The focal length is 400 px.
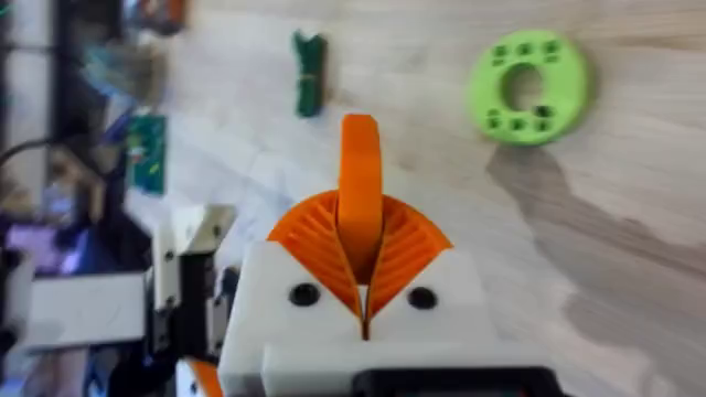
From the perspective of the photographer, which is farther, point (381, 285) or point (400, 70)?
point (400, 70)

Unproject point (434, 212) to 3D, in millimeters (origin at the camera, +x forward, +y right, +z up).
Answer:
(385, 73, -19)

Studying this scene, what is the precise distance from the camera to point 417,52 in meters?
0.40

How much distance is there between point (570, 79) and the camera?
288mm

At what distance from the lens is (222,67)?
63.2cm

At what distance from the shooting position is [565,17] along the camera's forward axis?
1.016ft

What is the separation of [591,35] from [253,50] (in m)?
0.43

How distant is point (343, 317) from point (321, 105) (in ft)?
1.33

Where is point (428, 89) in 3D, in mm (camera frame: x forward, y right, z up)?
(388, 68, 99)

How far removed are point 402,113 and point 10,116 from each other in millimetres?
3130

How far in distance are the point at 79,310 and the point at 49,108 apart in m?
2.23

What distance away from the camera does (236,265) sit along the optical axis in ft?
1.99

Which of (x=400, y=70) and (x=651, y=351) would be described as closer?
(x=651, y=351)

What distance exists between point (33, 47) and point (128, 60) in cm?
189.1

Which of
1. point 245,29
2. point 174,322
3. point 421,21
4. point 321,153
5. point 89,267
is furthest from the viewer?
point 89,267

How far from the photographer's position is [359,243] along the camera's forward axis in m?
0.15

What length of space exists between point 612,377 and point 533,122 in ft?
0.63

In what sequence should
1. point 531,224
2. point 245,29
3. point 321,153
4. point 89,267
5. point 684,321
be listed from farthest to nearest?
point 89,267, point 245,29, point 321,153, point 531,224, point 684,321

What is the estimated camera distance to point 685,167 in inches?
10.29

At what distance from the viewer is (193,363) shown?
1.100 ft

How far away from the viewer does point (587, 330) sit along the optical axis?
0.30 m

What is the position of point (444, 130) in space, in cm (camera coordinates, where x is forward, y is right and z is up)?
(37.7, 8.1, 5.8)

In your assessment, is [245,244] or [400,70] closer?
[400,70]
